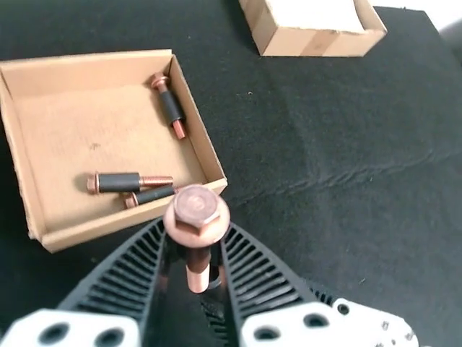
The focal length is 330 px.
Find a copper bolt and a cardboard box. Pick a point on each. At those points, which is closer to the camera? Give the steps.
Copper bolt: pixel (196, 211), depth ≈ 10.2 cm
Cardboard box: pixel (73, 123), depth ≈ 32.0 cm
Comparison: 10.2 < 32.0
Answer: copper bolt
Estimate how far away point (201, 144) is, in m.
0.32
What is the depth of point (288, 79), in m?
0.44
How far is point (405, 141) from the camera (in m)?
0.45
